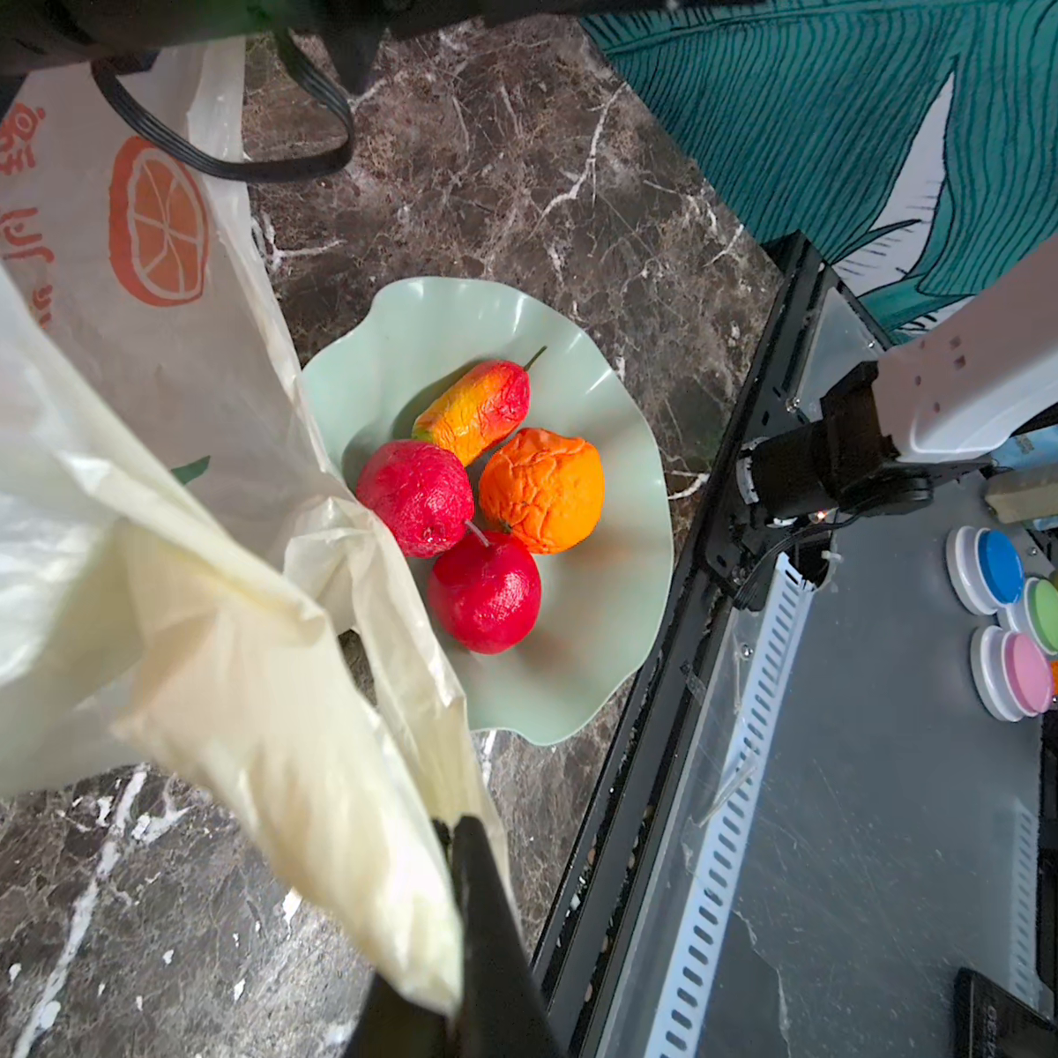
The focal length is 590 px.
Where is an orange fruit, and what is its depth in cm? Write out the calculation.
Pixel: (540, 487)
Edge pixels: (499, 449), (595, 525)
Size in pixels = √((595 - 499)² + (525 - 449)²) = 122 px
Actual size ≈ 6.5 cm
Depth = focal length × actual size / size in pixels = 590 × 6.5 / 122 = 31.4 cm
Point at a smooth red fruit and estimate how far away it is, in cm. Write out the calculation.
Pixel: (411, 487)
Edge pixels: (381, 447), (459, 541)
Size in pixels = √((459 - 381)² + (541 - 447)²) = 122 px
Actual size ≈ 5.7 cm
Depth = focal length × actual size / size in pixels = 590 × 5.7 / 122 = 27.6 cm
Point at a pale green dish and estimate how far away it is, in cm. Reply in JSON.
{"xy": [441, 324], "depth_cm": 32.0}
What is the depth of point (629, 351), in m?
0.46
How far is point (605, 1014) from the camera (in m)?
0.33
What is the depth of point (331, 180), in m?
0.37
